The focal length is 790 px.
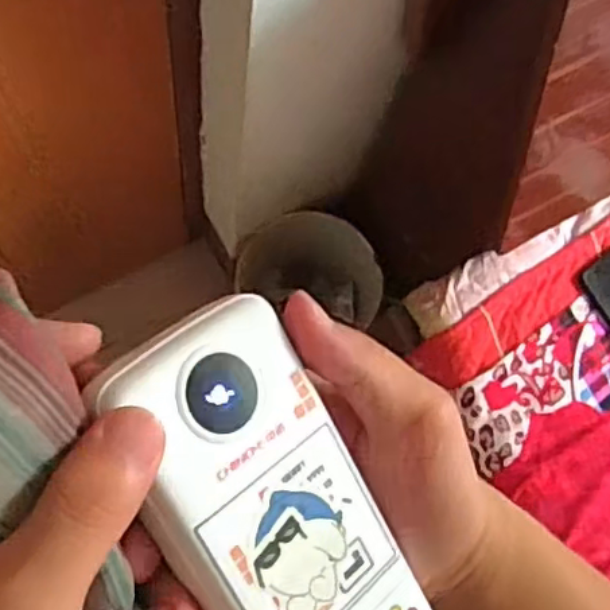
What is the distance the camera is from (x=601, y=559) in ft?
2.887

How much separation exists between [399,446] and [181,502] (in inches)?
2.96

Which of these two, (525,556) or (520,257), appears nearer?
(525,556)

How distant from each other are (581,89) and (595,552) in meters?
0.527

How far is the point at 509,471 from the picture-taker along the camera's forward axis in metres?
0.899

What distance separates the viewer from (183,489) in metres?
0.218

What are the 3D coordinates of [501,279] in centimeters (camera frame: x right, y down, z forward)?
(22.5, -2.6, 91.9)

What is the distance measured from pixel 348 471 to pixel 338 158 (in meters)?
0.857

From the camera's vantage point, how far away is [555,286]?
0.931 meters

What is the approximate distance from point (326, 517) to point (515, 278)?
2.372 ft

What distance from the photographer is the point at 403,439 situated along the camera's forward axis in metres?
0.252

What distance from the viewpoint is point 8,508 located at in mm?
195

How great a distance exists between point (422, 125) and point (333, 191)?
160 millimetres

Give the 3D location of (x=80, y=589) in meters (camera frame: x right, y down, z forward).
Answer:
(-0.058, 0.073, 0.194)

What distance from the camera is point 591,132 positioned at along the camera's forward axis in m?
0.962

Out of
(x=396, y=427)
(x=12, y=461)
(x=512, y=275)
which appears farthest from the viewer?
(x=512, y=275)

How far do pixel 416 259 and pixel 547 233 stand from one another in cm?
26.3

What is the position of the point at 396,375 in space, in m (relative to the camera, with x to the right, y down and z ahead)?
(0.029, 0.023, 0.253)

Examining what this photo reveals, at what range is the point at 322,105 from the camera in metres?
0.932

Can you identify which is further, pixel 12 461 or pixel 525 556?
pixel 525 556

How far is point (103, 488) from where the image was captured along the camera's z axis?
198mm

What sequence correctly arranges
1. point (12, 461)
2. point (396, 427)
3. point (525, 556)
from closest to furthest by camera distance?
point (12, 461), point (396, 427), point (525, 556)

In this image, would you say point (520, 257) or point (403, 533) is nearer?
point (403, 533)
